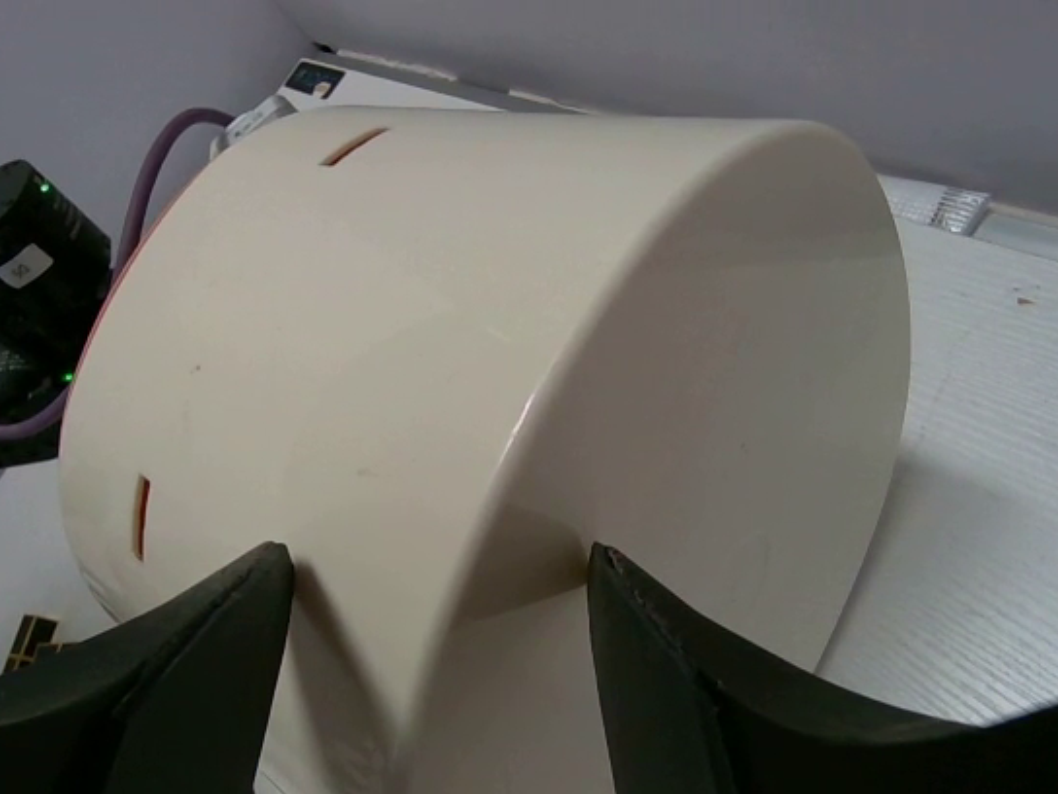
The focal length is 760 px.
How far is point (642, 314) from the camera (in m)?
0.137
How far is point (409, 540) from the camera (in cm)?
13.2
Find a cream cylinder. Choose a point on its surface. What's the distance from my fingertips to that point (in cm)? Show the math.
Where the fingertips would meet: pixel (440, 563), depth: about 14.9 cm
Cream cylinder: pixel (440, 351), depth: about 14.1 cm
Ahead = object depth - fingertip depth = 14.1 - 14.9 = -0.8 cm
Right of the fingertips: about 0.0 cm
Down from the fingertips: about -4.0 cm
Distance = sqrt(ahead^2 + right^2 + down^2) = sqrt((-0.8)^2 + 0.0^2 + (-4.0)^2) = 4.1 cm
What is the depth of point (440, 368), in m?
0.139
